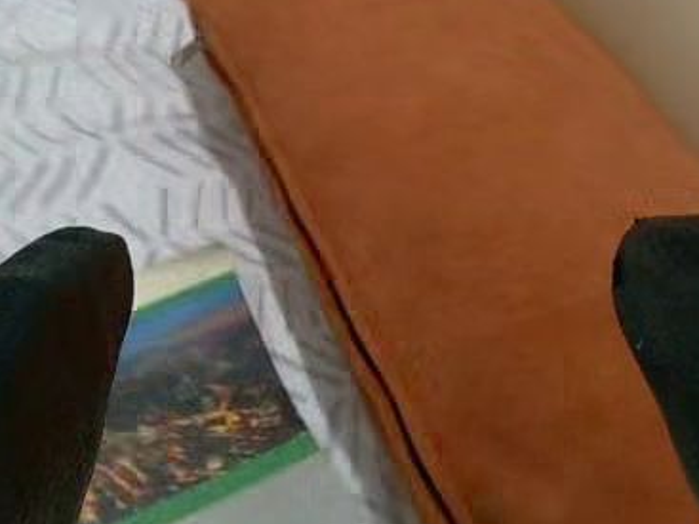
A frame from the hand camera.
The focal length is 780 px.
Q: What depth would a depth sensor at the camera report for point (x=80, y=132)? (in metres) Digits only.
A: 0.406
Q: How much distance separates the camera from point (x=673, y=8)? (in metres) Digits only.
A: 0.415
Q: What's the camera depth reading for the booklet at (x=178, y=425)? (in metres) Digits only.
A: 0.321
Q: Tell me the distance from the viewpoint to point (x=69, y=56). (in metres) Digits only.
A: 0.437
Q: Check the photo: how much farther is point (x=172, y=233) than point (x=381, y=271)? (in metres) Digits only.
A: 0.087
